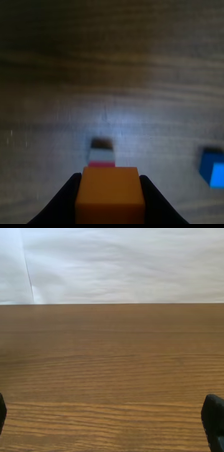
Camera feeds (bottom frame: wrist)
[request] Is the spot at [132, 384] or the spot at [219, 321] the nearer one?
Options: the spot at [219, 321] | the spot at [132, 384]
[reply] the spot at [132, 384]
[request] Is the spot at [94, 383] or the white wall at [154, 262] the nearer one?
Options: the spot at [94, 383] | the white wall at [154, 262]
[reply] the spot at [94, 383]
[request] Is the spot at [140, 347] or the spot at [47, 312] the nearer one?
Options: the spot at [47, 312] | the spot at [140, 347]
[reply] the spot at [140, 347]
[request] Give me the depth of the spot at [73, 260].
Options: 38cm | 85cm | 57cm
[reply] 57cm
